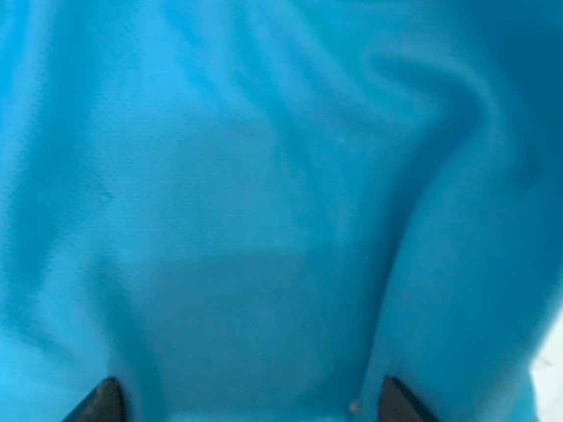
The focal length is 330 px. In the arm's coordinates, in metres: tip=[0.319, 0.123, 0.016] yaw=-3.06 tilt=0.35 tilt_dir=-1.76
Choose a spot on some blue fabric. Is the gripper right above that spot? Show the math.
Blue fabric: pixel (205, 147)
Going straight down, the gripper lands at: (244, 378)
Error right in the picture ≈ -0.011 m
Error up in the picture ≈ 0.065 m
Picture right, in the arm's axes = (cos(yaw), sin(yaw)) = (cos(-3.06), sin(-3.06)) = (-0.997, -0.082)
Picture up, in the arm's axes = (-sin(yaw), cos(yaw)) = (0.082, -0.997)
Move = error right · picture right + error up · picture up = -0.011 · (-0.997, -0.082) + 0.065 · (0.082, -0.997) = (0.016, -0.064) m
New position = tip + move = (0.319, 0.123) + (0.016, -0.064) = (0.335, 0.059) m
Length of the move = √(0.016² + (-0.064)²) = 0.066 m
Lined up (within 0.02 m)? 0.066 ≥ 0.02, so no
